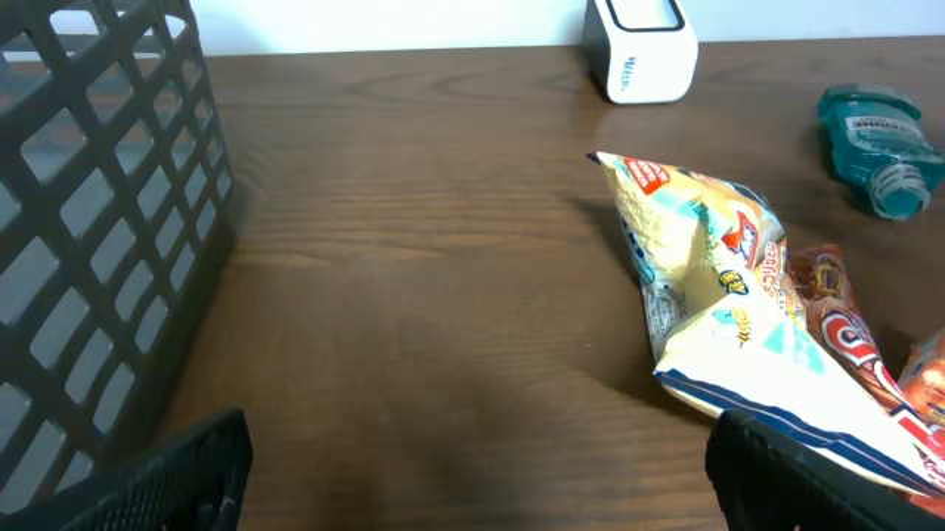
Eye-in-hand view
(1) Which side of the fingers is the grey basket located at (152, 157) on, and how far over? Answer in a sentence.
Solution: The lateral move that lines the hand up with the grey basket located at (152, 157) is 5.4 inches to the left.
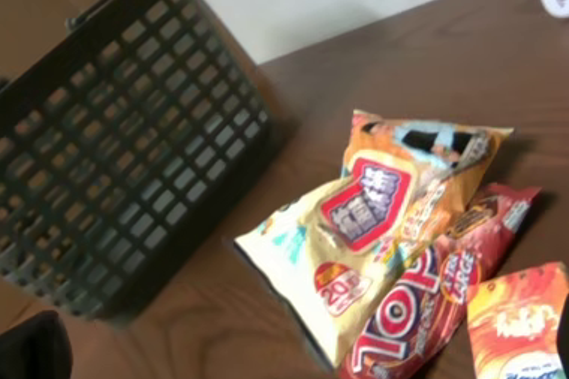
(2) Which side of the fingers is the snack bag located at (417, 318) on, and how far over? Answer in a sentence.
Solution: The lateral move that lines the hand up with the snack bag located at (417, 318) is 2.7 inches to the right.
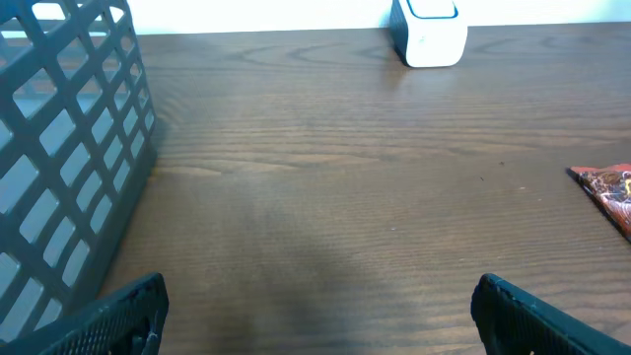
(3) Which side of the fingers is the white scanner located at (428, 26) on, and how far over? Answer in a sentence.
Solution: The lateral move that lines the hand up with the white scanner located at (428, 26) is 5.8 inches to the right.
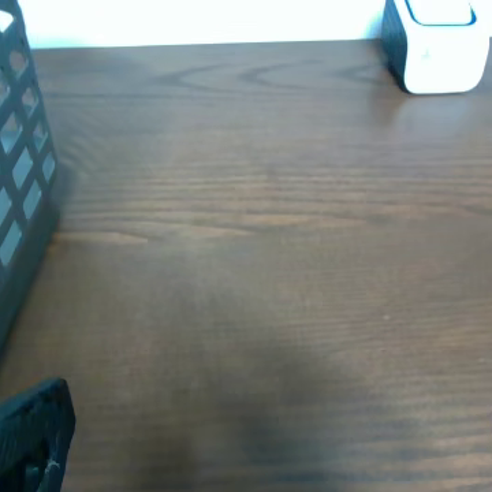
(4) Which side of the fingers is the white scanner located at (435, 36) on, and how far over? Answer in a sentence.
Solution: The lateral move that lines the hand up with the white scanner located at (435, 36) is 5.8 inches to the right.
